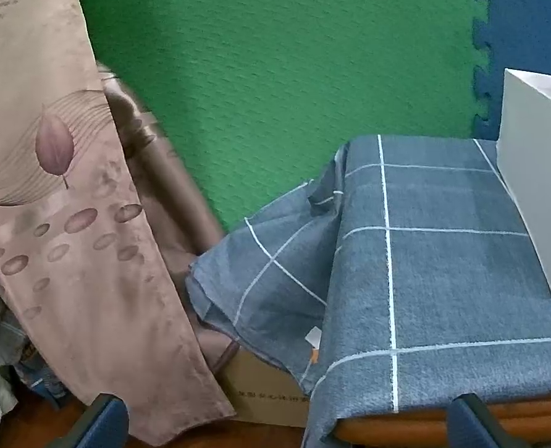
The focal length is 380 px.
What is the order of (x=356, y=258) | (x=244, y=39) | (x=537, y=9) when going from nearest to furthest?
(x=356, y=258)
(x=537, y=9)
(x=244, y=39)

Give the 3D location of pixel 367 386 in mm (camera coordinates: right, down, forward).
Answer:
(43, 76, 164)

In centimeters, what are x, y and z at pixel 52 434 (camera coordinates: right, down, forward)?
(-52.1, 45.3, 66.3)

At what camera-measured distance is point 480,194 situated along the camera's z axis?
313 mm

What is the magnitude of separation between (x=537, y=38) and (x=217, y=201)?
57.3 centimetres

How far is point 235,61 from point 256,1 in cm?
10.0

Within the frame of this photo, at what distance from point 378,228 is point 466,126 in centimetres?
32.5

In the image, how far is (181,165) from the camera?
0.624 meters

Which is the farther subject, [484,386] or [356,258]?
[356,258]

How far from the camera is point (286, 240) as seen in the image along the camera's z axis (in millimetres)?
487

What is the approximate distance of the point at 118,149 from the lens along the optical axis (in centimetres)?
48.6

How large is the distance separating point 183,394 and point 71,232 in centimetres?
30.7

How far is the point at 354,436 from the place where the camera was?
163 millimetres

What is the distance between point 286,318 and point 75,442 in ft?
1.397

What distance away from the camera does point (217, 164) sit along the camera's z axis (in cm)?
62.8

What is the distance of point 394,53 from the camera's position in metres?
0.475

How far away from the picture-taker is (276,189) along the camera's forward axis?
61.7 cm

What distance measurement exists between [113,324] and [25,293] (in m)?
0.141

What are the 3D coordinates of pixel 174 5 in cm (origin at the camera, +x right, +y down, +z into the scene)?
(-15.7, -34.9, 51.6)

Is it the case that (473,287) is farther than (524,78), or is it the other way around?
(524,78)

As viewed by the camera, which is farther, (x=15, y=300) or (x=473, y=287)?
(x=15, y=300)

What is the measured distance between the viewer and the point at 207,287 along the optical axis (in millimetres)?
523

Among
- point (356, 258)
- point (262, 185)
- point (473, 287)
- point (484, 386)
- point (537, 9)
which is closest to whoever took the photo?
point (484, 386)
